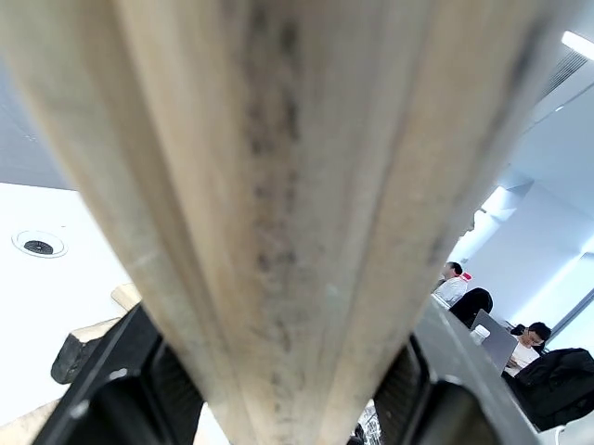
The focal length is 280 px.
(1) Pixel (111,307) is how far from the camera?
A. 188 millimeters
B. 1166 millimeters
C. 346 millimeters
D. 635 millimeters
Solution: C.
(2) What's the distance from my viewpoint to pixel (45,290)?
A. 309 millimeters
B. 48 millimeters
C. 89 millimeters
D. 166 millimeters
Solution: A.
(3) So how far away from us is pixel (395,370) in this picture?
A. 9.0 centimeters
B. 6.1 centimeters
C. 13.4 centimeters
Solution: B.
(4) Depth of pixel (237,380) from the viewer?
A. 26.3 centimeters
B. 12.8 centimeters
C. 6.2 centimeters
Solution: C.
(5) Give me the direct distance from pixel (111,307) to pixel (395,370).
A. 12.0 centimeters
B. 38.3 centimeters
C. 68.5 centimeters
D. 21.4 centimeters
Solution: B.
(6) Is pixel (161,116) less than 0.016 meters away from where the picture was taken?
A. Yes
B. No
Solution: B.
